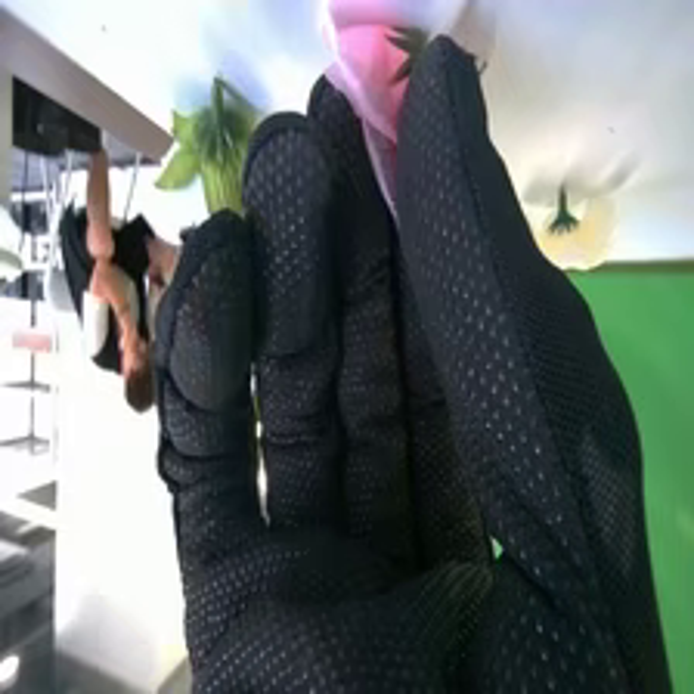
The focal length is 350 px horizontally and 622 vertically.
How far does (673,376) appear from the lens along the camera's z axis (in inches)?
37.37

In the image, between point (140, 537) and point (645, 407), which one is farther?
point (140, 537)

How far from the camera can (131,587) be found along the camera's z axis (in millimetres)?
2840

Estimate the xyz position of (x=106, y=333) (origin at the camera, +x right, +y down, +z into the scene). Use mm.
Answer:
(-1496, -40, 2133)

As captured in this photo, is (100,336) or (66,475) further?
(66,475)

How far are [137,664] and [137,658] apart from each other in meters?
0.028

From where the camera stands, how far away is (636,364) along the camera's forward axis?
3.163 feet

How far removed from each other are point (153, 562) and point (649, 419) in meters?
3.187

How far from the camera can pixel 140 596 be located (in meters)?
2.831

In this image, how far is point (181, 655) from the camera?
110.15 inches

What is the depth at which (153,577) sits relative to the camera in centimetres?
282.4

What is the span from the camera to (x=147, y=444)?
2.833 m

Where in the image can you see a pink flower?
[370,60]

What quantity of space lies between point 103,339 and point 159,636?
4.984ft

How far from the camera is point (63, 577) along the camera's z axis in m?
2.936

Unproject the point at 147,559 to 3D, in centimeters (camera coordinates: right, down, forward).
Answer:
(-165.6, 98.5, 282.9)

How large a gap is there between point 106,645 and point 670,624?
141.78 inches

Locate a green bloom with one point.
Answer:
[221,147]

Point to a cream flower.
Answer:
(574, 230)
